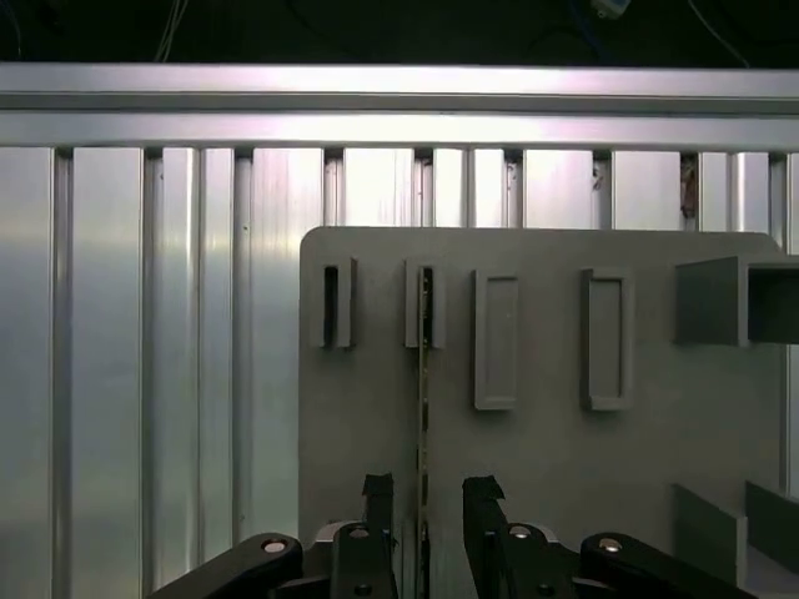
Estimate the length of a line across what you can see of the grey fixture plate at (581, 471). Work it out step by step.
Real size ≈ 20.7 cm
Edge pixels: (300, 413), (780, 413)
Apparent size = 780 − 300 = 480 px
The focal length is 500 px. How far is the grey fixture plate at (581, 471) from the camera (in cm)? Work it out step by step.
Distance from the camera = focal length × real size / apparent size = 500 × 20.7 / 480 = 21.6 cm
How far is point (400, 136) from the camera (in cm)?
21.8
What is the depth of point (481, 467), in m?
0.21
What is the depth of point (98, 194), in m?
0.22
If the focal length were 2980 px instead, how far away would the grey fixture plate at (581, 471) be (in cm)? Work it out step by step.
Distance from the camera = focal length × real size / apparent size = 2980 × 20.7 / 480 = 128.5 cm
